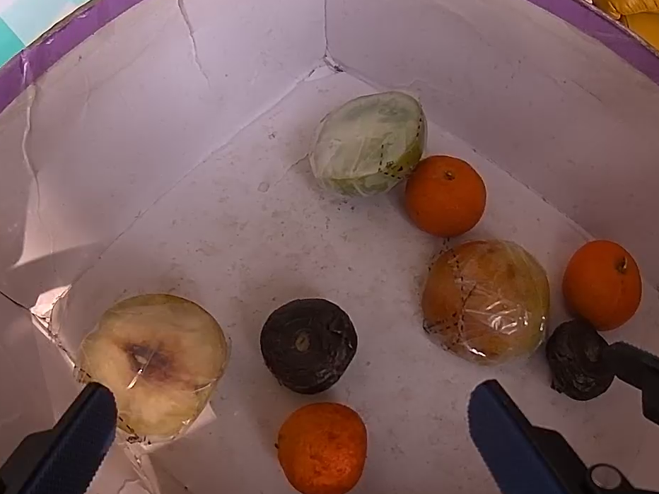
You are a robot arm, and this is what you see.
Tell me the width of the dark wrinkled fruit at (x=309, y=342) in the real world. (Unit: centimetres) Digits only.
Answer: 3.8
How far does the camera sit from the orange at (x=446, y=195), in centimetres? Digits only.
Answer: 18.9
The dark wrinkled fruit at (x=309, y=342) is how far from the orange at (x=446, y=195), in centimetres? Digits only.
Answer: 9.1
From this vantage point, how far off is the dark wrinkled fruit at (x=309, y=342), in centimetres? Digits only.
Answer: 17.0
